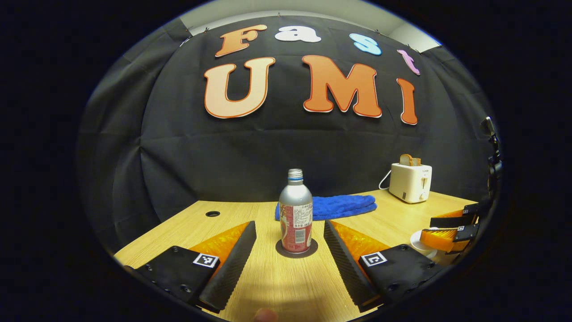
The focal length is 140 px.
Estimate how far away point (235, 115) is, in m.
0.413
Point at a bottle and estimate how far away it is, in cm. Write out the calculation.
Position in the image: (295, 201)
Edge pixels: (279, 211), (312, 211)
Span in pixels = 312 − 279 = 33 px
Real span ≈ 4.9 cm
Depth = focal length × real span ÷ span in pixels = 140 × 4.9 ÷ 33 = 20.8 cm
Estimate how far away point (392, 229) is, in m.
0.230
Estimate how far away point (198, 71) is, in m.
0.387
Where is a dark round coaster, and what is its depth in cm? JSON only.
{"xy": [287, 254], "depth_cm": 21.0}
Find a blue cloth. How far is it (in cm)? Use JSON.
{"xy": [334, 207], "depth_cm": 36.5}
